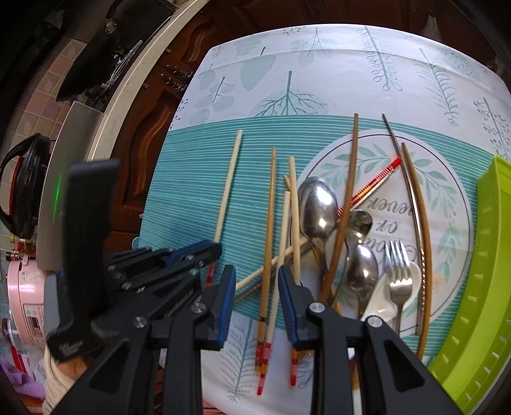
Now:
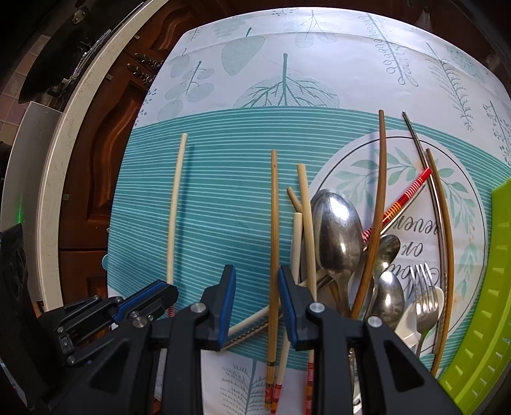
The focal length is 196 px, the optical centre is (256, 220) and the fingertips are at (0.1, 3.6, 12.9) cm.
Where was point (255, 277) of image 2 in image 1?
[255, 243]
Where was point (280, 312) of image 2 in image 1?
[272, 272]
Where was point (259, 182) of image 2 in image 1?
[263, 172]
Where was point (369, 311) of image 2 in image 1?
[346, 277]
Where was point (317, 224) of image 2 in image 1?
[303, 202]
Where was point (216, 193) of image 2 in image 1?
[232, 180]
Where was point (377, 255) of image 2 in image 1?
[349, 225]
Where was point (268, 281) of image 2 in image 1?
[263, 246]
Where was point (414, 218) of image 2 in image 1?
[388, 200]
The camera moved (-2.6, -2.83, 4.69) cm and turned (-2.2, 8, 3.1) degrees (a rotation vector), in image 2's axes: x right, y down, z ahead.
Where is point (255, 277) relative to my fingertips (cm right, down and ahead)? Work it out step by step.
Same point in image 1: (255, 243)
Lens distortion: small
Corrected for the turn = (255, 243) rotated by (2.2, -8, -3.1) degrees = (229, 236)
Parallax in y = 236 - 277 = -41 px
Pixels from centre = 236 - 220 = 16 px
Depth = (focal length · move down - pixels from centre · move ahead) / parallax = (196 · (-2.83) - 16 · 4.69) / (-41) = (-554.68 - 75.04) / (-41) = -629.72 / (-41) = 15.4 cm
Right of the camera = (x - centre x) · depth / focal length = (255 - 256) · 15.4 / 196 = -0.1 cm
Down from the camera = (y - centre y) · depth / focal length = (277 - 220) · 15.4 / 196 = 4.5 cm
Offset = (right, down, depth) - fingertips = (-0.1, 4.5, 15.4) - (0.1, 3.6, 12.9) = (-0.2, 0.9, 2.5) cm
Between the fingers? no
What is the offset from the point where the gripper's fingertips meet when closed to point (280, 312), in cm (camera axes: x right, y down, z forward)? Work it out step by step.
Same point in image 1: (272, 272)
Lens distortion: too large to triangulate
Depth ≈ 14.0 cm
Right of the camera ≈ 1.9 cm
Down from the camera ≈ 7.2 cm
Offset = (right, down, depth) - fingertips = (1.9, 7.2, 14.0) - (0.1, 3.6, 12.9) = (1.8, 3.6, 1.1) cm
Between the fingers? no
